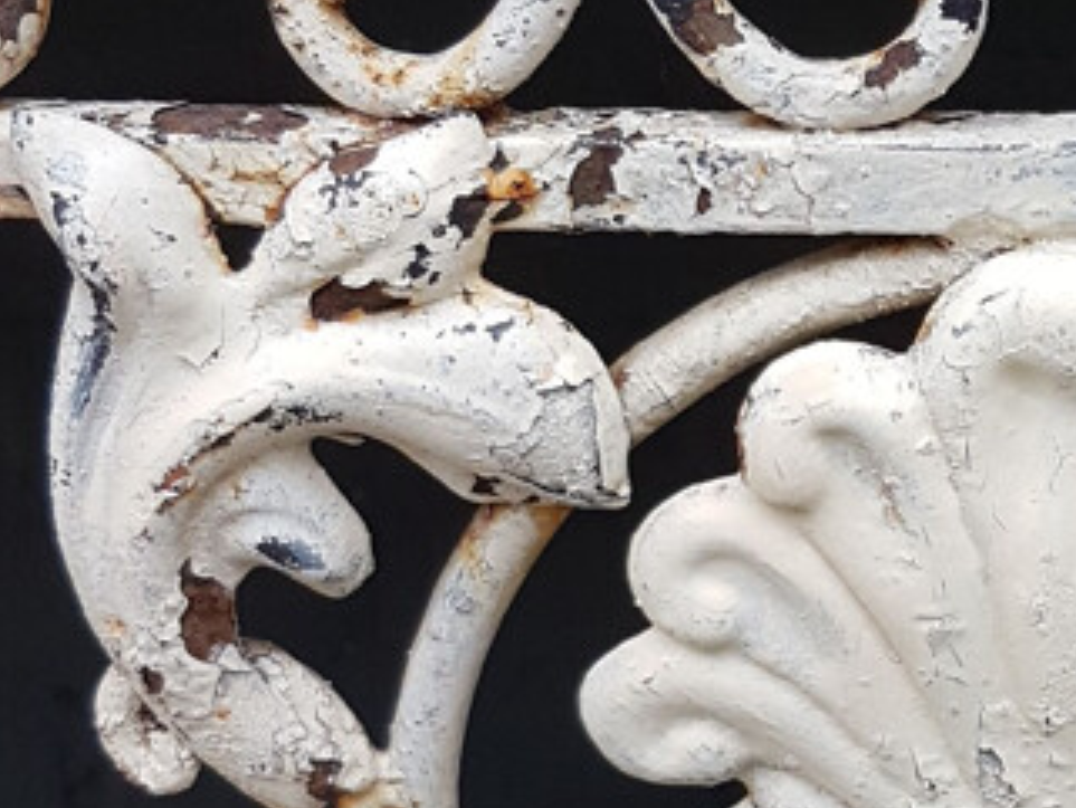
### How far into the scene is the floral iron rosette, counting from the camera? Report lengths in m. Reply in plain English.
It's roughly 0.815 meters from the lens.

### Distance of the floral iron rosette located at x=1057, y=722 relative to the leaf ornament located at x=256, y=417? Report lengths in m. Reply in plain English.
Roughly 0.169 meters in a straight line.

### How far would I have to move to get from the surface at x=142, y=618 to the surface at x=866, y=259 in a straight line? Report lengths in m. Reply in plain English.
approx 0.163 meters

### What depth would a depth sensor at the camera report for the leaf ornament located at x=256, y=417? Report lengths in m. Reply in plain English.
Looks like 0.797 meters.

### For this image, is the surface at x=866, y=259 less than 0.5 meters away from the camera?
no

